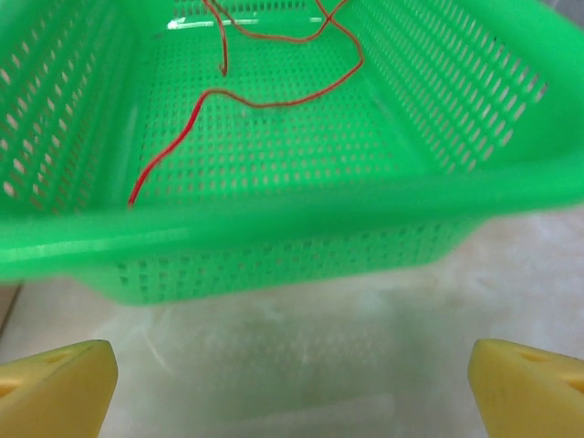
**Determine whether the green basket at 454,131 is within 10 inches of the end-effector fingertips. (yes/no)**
Yes.

